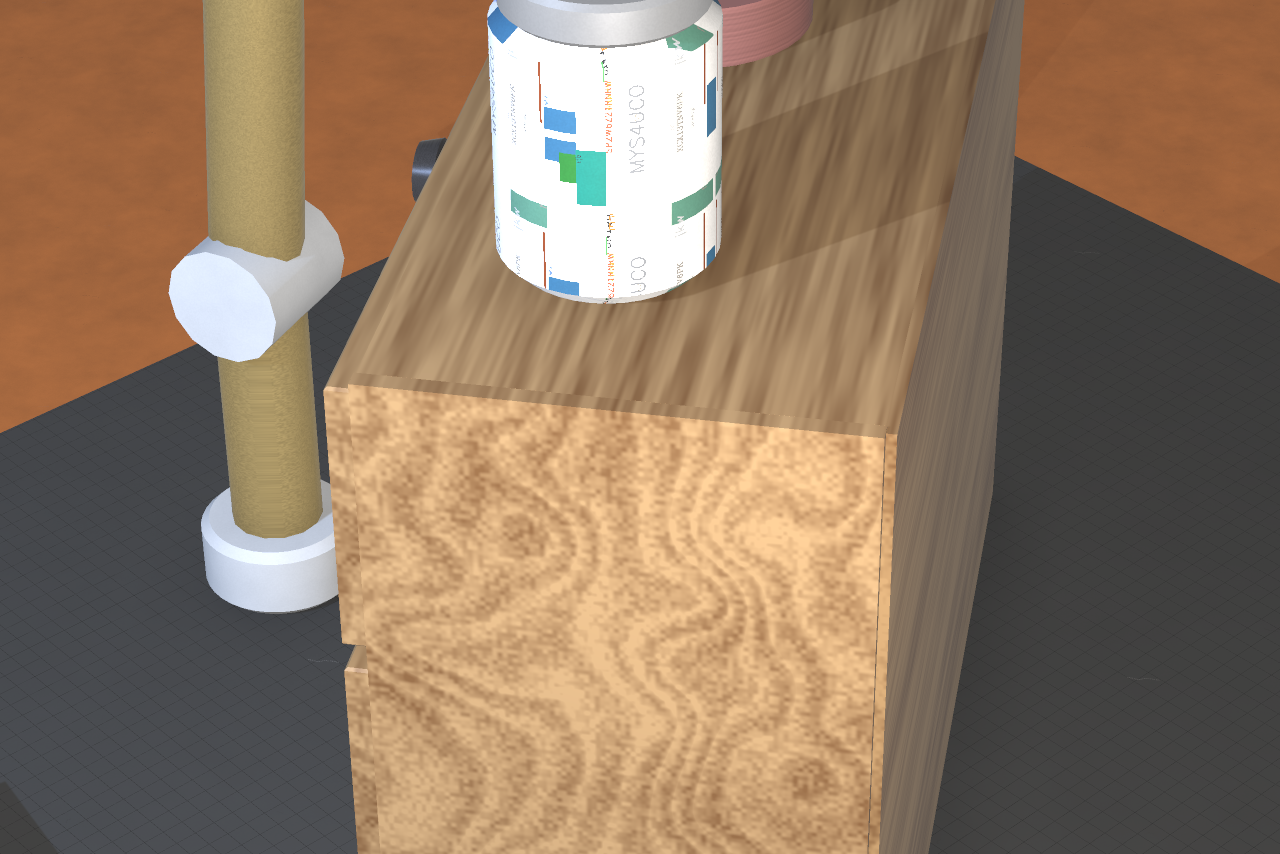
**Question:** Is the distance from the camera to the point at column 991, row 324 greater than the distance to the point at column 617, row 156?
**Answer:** Yes.

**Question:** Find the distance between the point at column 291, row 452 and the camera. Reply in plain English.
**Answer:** Depth: 1.47m.

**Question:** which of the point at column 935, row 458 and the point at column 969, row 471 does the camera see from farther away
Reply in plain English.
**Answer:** That's the point at column 969, row 471.

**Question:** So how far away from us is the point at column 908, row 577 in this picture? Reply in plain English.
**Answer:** Close to 1.11m.

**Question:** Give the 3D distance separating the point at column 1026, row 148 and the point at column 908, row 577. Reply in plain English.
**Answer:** Straight line: 2.11m.

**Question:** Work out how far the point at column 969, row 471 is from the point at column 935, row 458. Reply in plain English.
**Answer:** Just about 0.21m.

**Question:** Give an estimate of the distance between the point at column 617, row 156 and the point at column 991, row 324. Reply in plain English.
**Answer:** Just about 0.43m.

